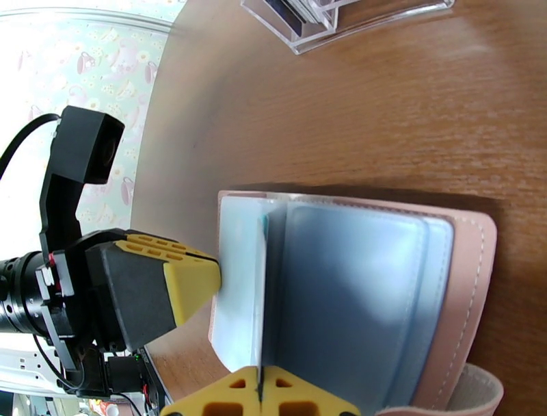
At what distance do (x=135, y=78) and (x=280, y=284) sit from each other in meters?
0.699

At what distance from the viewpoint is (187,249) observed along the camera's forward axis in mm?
169

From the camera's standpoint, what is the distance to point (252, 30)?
18.2 centimetres

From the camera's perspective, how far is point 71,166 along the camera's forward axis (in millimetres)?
126

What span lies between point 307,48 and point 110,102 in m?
0.633

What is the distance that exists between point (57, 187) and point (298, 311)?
0.146m

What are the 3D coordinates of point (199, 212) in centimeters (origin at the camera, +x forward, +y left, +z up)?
(22.7, 5.6, 1.0)

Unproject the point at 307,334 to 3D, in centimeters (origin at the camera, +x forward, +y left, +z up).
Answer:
(10.3, -1.4, -4.1)

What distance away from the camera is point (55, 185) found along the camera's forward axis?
129 mm

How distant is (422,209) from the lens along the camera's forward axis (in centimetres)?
7.7

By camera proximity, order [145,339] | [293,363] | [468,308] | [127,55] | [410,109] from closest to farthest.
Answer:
[468,308], [410,109], [293,363], [145,339], [127,55]

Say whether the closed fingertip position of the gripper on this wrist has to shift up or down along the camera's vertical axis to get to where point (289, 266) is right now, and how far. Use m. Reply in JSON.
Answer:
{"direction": "up", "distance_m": 0.033}

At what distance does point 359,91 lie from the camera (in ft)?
0.333

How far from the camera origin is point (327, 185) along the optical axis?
115mm

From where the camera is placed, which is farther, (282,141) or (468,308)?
(282,141)

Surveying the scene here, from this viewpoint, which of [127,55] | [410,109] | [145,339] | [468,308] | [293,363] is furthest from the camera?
[127,55]

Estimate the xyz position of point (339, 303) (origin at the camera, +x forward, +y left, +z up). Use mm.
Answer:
(93, -23, -26)

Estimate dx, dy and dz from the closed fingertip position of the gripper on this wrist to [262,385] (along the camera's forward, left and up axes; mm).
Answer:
(-16, 4, 3)

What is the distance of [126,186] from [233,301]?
581 mm

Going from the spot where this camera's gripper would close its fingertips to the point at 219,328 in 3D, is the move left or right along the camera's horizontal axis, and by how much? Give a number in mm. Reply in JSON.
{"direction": "left", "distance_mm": 34}

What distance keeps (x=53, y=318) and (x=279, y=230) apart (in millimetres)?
124

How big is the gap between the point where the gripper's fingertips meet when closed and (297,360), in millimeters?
19

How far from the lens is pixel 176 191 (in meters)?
0.284

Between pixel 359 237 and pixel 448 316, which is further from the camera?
pixel 359 237

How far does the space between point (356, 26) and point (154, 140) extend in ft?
1.316

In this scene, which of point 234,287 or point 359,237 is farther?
point 234,287

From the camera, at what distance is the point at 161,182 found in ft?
1.122
